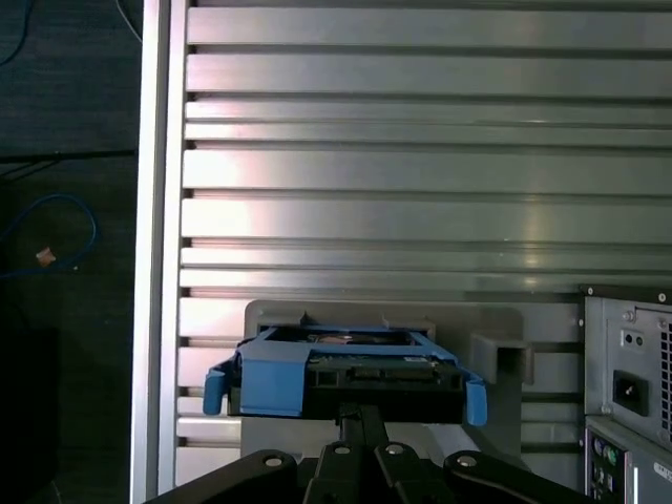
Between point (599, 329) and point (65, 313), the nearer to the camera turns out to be point (599, 329).
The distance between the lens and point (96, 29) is 1194 millimetres.
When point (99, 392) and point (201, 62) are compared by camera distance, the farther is point (99, 392).
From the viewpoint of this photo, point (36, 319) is 1154 millimetres away.
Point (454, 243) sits 333 millimetres from the camera.
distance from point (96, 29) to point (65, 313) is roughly 822 millimetres
